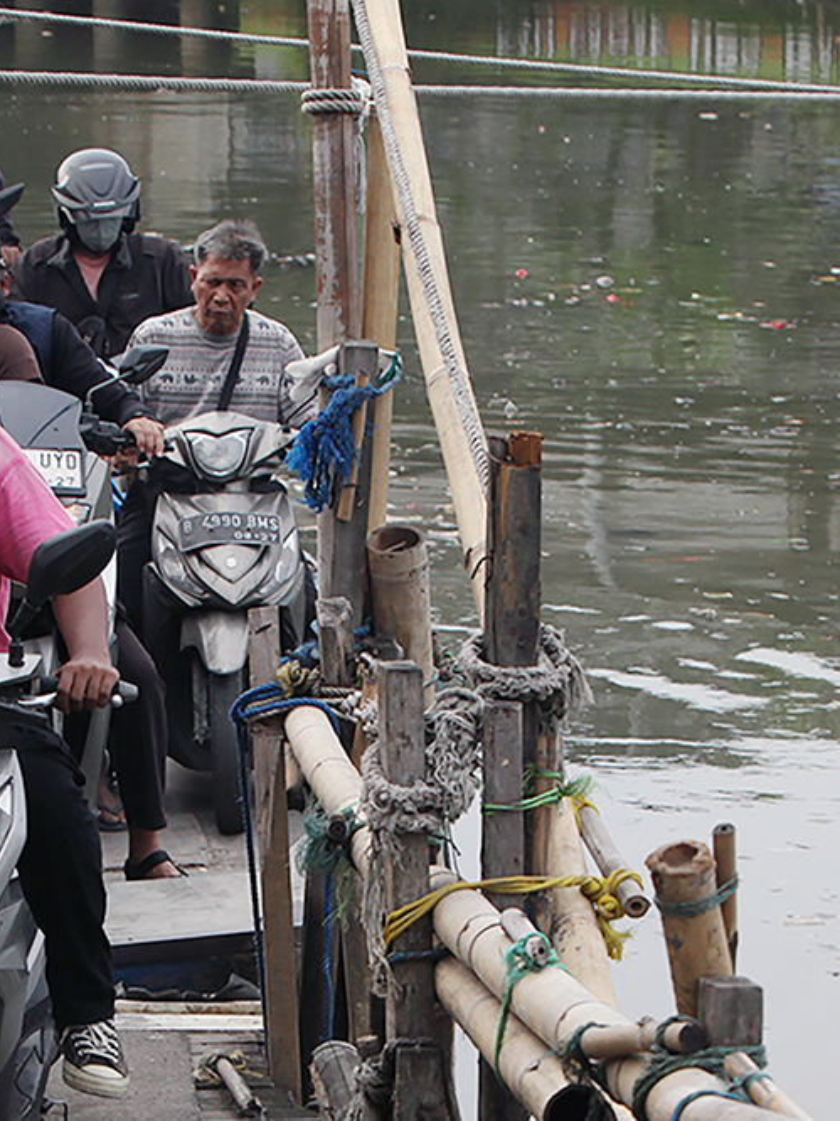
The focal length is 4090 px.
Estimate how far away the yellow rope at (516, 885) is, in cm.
607.4
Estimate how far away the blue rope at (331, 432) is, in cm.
1014.1
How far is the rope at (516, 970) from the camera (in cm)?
552.7
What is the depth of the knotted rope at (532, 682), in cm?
645.7
